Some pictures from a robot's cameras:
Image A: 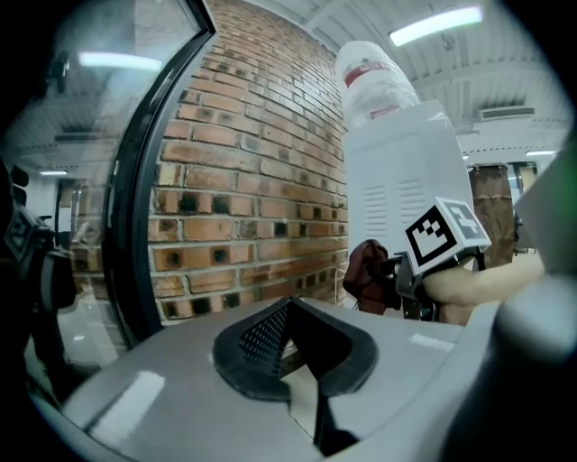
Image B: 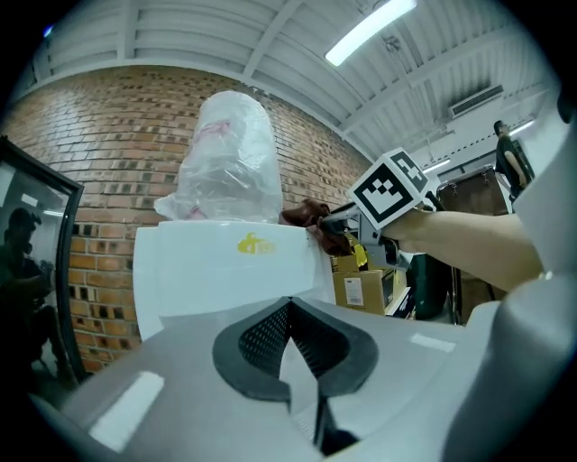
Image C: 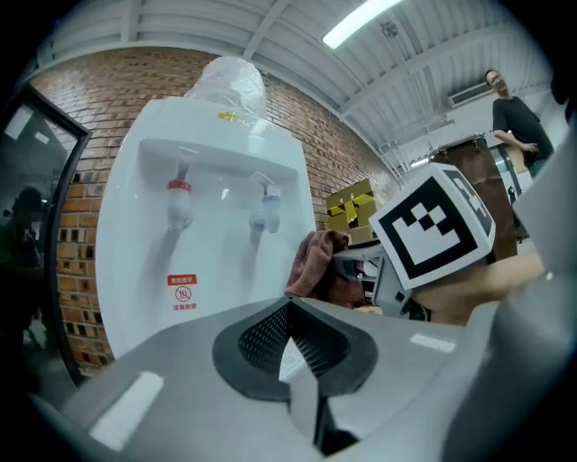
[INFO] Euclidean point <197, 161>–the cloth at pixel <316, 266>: 21.8 cm.
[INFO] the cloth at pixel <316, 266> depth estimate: 17.2 cm.
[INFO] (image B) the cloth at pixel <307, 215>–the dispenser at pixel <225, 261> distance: 17.1 cm.
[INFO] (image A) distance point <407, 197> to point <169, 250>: 50.0 cm.
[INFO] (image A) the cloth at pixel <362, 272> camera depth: 24.0 cm.
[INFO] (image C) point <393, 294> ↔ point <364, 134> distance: 330.1 cm.
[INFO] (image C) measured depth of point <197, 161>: 15.8 cm.
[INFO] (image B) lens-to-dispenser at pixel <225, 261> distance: 14.8 cm.
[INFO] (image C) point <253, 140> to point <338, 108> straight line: 270.0 cm.
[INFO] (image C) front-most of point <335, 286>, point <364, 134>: Point <335, 286>.
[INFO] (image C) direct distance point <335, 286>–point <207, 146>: 25.0 cm.
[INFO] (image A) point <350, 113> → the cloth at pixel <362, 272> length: 47.2 cm.
